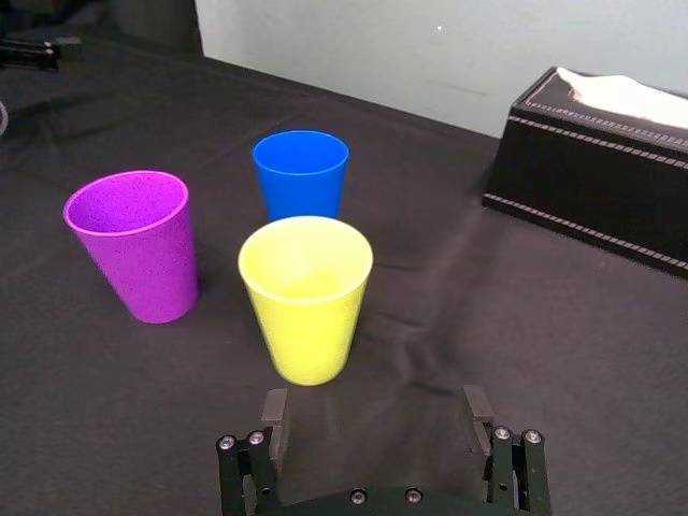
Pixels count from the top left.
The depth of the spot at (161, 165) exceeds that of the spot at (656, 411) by seven inches.
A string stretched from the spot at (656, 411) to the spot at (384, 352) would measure six inches.
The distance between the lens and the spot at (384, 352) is eleven inches.
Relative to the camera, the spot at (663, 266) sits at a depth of thirteen inches.
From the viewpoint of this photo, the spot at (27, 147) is seventeen inches away.
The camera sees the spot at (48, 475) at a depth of eight inches.
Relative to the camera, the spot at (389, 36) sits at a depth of thirty inches.
